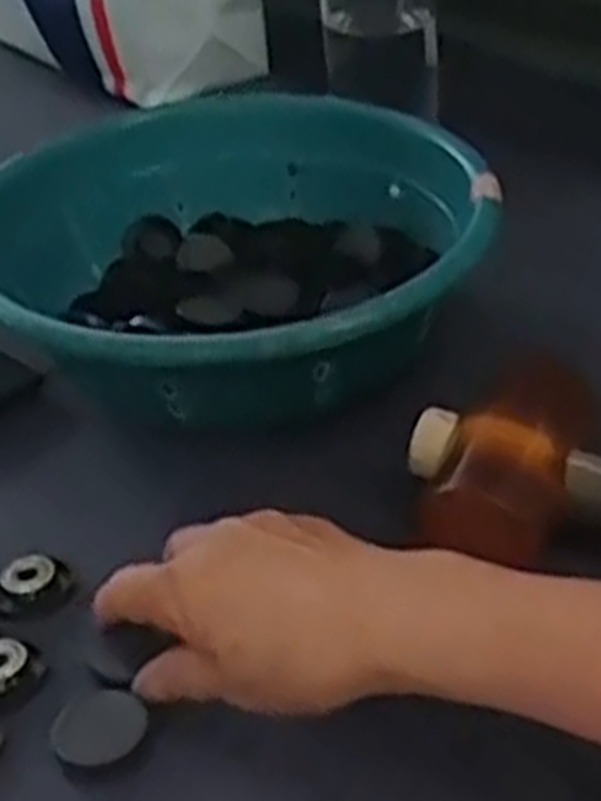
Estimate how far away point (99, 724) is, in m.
0.434
